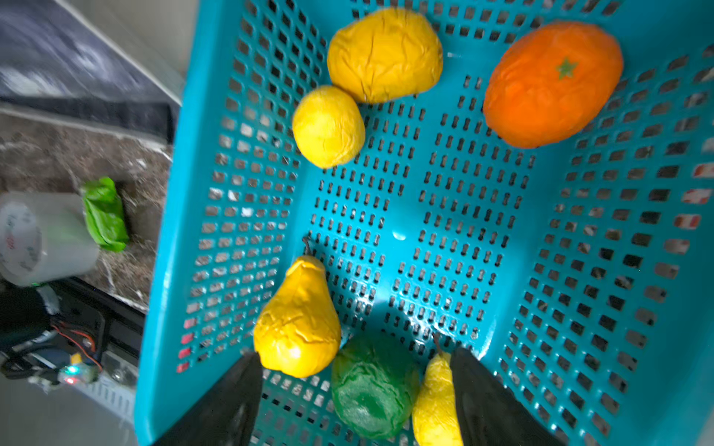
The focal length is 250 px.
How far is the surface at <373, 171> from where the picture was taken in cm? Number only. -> 21.9
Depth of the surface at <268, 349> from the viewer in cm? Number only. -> 18.2
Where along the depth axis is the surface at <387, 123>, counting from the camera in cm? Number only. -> 21.7
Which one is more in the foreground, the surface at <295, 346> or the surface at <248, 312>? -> surface at <295, 346>
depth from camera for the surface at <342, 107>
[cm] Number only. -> 17.5
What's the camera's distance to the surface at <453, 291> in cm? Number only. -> 21.2
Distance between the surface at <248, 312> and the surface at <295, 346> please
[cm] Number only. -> 6.5
